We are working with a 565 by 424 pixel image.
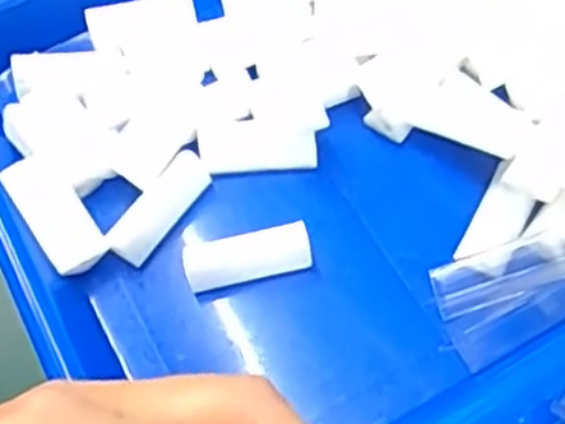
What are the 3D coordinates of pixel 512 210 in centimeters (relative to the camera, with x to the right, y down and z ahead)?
(8.2, -0.1, 28.2)

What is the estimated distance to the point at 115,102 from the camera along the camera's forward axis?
31.5 cm

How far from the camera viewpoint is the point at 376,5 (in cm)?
32.1

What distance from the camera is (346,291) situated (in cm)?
28.7

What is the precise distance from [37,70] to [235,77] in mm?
81

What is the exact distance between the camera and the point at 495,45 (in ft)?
1.021

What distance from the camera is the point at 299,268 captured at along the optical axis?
0.955 feet

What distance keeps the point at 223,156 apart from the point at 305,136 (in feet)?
0.108

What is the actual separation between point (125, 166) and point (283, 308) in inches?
3.23

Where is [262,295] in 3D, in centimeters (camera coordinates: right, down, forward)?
(-0.7, 3.0, 28.8)

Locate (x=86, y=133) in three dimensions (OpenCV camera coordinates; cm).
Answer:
(-7.6, -3.0, 30.7)

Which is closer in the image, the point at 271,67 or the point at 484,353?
the point at 484,353

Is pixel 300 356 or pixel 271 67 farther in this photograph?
pixel 271 67

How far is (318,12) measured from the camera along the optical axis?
322 millimetres

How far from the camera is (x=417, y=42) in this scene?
313mm

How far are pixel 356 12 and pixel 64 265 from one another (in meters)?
0.152

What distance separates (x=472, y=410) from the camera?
9.47 inches

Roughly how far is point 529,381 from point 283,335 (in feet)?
0.278

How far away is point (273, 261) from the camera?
29.1 cm

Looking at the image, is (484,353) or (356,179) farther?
(356,179)

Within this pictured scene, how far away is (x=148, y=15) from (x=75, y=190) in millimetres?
83
